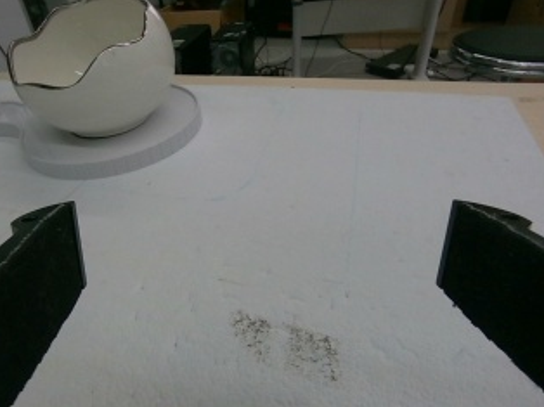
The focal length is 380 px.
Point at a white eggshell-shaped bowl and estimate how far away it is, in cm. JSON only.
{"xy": [90, 66], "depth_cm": 26.4}
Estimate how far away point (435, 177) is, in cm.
25.5
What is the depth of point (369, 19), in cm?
187.6
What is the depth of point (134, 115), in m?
0.307
